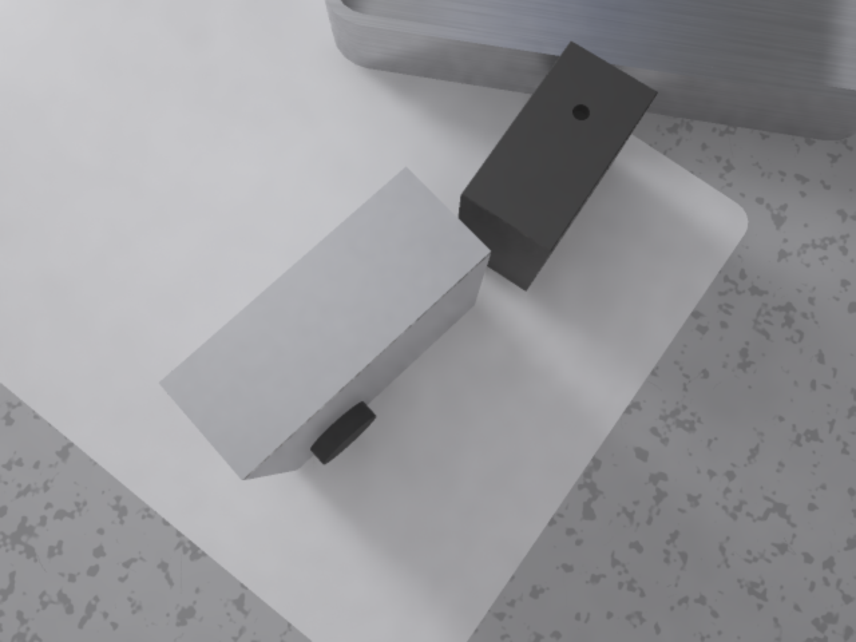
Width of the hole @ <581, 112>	0.7cm
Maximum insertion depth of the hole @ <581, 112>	0.5cm
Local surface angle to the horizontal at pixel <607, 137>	0 degrees
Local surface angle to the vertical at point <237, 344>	90 degrees
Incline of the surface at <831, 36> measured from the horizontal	0 degrees
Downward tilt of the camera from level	79 degrees
